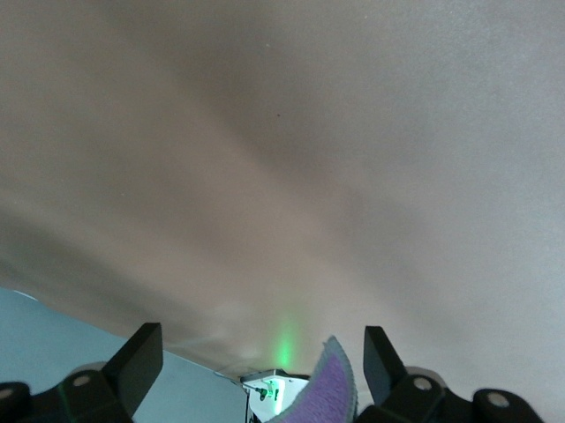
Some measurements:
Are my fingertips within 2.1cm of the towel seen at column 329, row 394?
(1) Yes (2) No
(2)
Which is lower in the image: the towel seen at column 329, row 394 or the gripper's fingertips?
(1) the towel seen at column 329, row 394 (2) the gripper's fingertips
(1)
